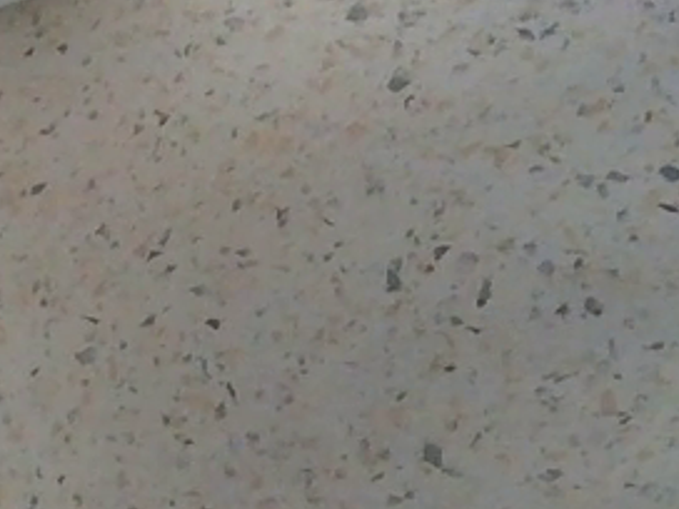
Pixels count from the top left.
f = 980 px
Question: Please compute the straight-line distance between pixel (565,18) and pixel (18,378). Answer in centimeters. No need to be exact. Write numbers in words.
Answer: Twelve centimetres.

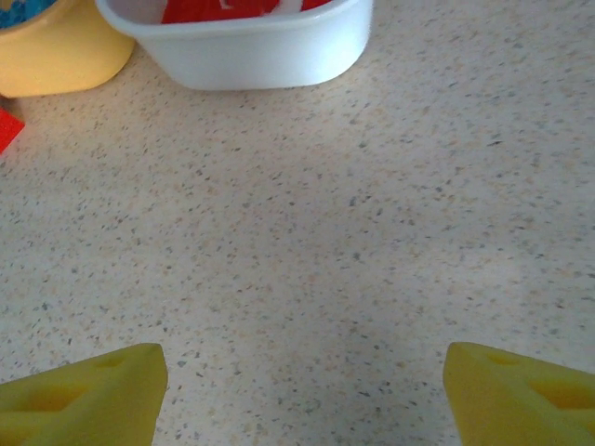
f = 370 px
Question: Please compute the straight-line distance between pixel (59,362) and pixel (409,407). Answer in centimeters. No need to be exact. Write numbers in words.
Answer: Nineteen centimetres.

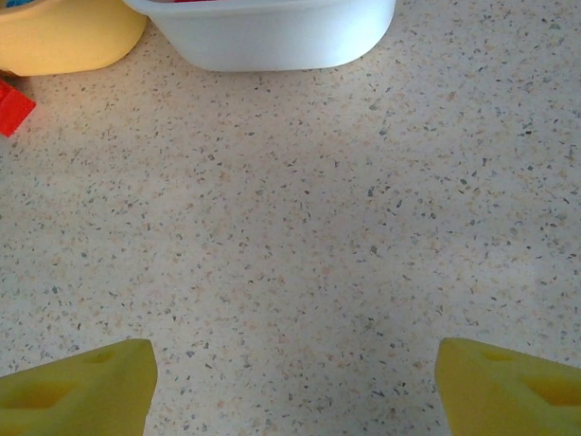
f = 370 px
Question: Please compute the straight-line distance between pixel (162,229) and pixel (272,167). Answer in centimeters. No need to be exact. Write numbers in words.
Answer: Seven centimetres.

